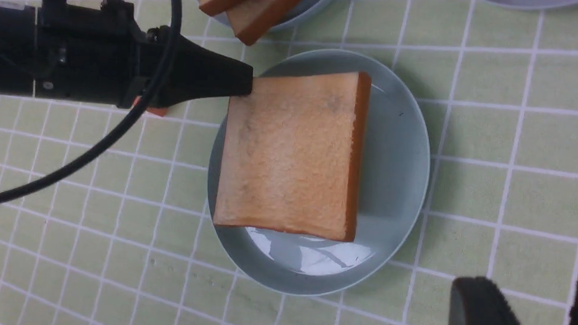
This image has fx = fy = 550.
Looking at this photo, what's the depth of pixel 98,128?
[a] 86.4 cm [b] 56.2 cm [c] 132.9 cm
[b] 56.2 cm
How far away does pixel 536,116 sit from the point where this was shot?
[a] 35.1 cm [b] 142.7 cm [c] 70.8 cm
[a] 35.1 cm
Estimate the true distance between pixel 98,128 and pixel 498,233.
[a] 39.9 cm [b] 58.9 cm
[a] 39.9 cm
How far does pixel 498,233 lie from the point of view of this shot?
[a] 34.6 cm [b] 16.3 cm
[a] 34.6 cm
